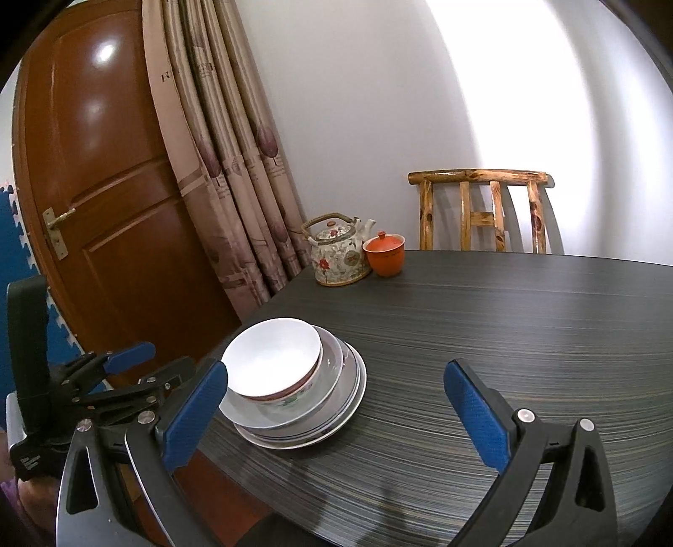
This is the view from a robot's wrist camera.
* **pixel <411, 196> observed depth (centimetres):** 75.6
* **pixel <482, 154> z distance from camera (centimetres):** 55.9
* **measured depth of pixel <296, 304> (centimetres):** 54.1
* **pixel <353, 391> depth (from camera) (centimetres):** 26.5
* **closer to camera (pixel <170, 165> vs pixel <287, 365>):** pixel <287, 365>
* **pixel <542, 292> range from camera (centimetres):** 35.1
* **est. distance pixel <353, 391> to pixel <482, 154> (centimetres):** 67.5
